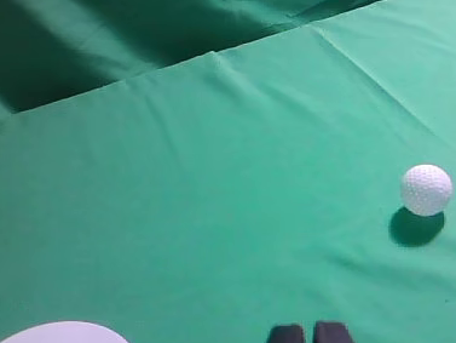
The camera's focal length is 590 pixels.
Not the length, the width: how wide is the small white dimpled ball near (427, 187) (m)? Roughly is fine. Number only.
0.04
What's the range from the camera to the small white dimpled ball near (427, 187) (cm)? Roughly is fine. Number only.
45
